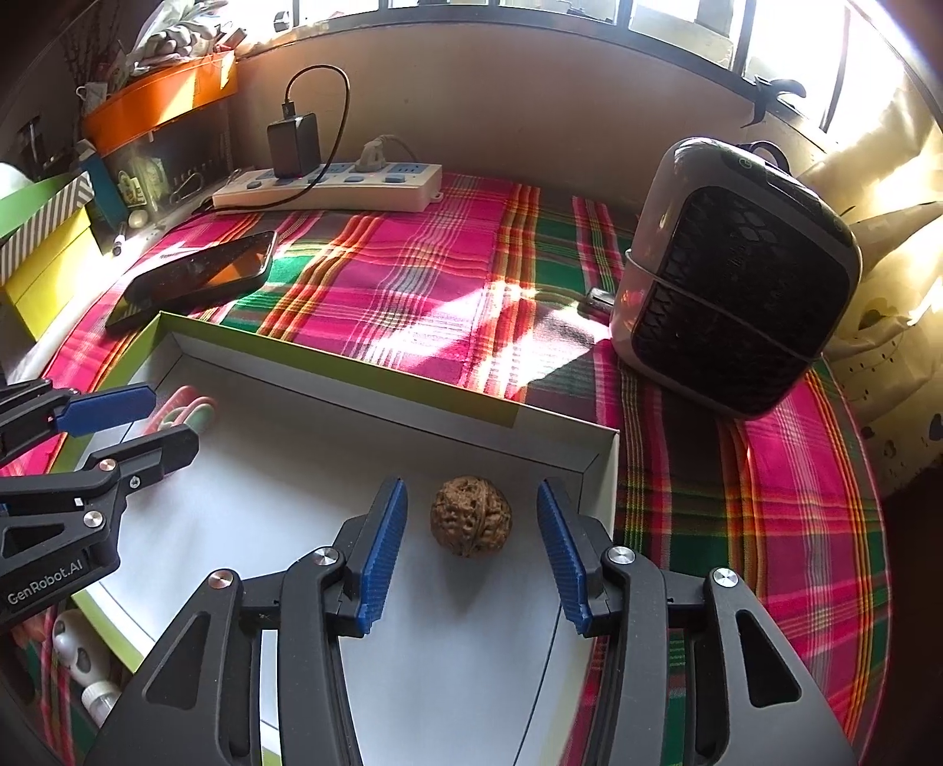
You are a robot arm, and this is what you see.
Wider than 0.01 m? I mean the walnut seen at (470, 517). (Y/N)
Y.
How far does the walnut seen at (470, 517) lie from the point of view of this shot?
About 0.112 m.
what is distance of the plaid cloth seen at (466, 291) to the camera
About 0.220 m.
